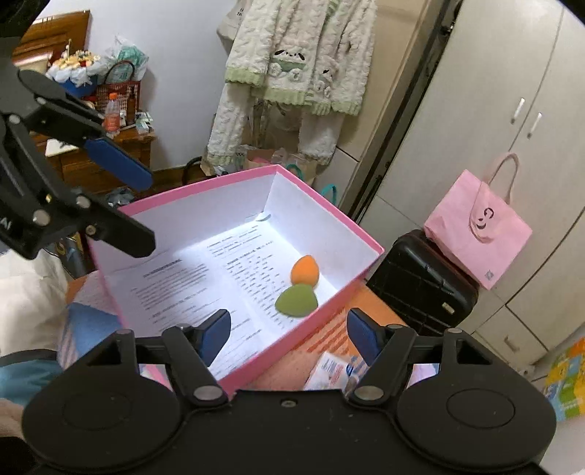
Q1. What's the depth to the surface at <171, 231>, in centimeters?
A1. Around 32.9 cm.

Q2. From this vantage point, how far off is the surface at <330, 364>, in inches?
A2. Around 11.8 in.

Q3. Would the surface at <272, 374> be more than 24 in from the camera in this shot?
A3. Nope.

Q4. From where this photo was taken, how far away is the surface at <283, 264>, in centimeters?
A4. Around 41.6 cm.

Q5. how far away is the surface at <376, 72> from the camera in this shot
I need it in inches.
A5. Around 35.8 in.

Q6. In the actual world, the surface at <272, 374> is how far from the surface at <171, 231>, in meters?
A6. Around 0.218 m.

